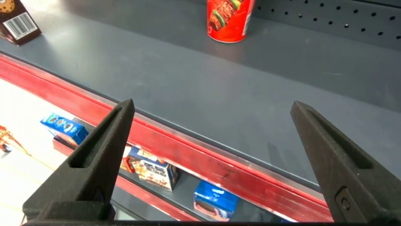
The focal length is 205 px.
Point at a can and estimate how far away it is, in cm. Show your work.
Position in the image: (228, 19)
Opposite edges: (207, 21), (247, 21)
Size in the image = 247 − 207 = 40 px
Physical size ≈ 6.1 cm
Depth = focal length × physical size / size in the image = 205 × 6.1 / 40 = 31.3 cm
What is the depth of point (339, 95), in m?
0.258
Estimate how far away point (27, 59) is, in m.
0.282
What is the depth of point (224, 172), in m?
0.214
